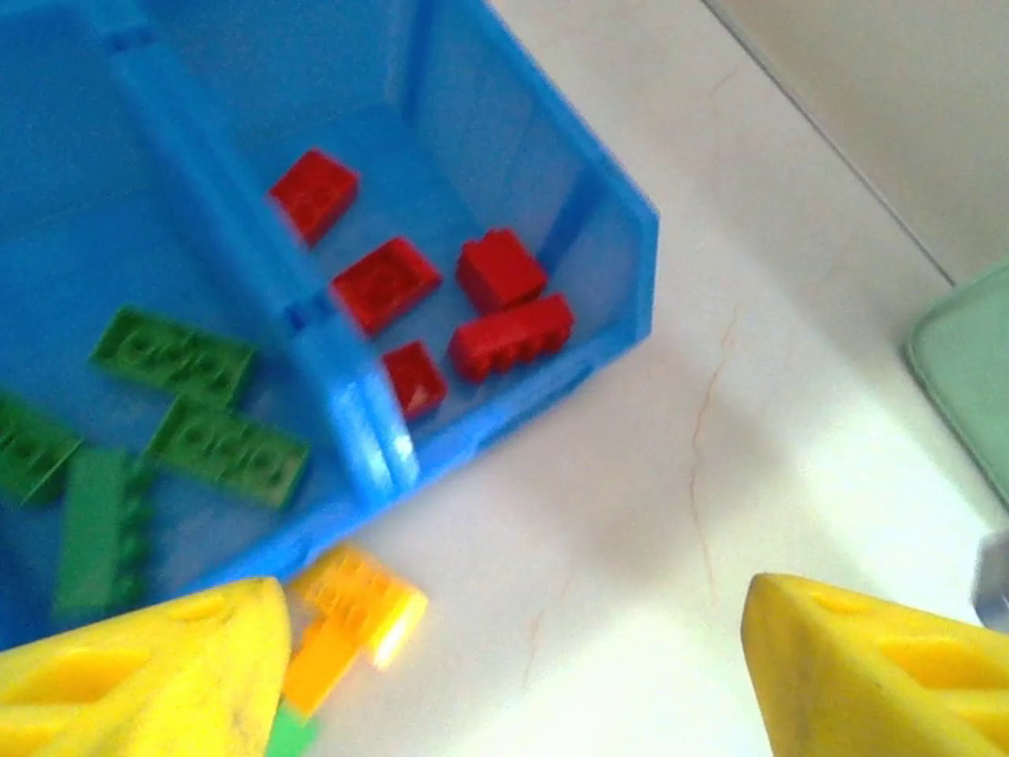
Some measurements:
**Splitting the picture with one vertical line so the glossy red brick at [394, 276] and the larger green brick at [37, 445] land on different sides, which side gets the larger green brick at [37, 445]: right or left?**
left

**Which way should I slide the crop box to centre the smooth green brick at [100, 579], left or right?**
left

**Rotate this image 180 degrees: would the smooth green brick at [100, 579] then appear higher than the larger green brick at [37, 445]?**
yes

**After a pan to centre the smooth green brick at [100, 579] that stops halfway, on which side of centre does the smooth green brick at [100, 579] remain, right or left?**
left

**In a mirrored, selfie-style preview of this shot, which way from the glossy red brick at [394, 276] is the larger green brick at [37, 445]: right or left?**
right

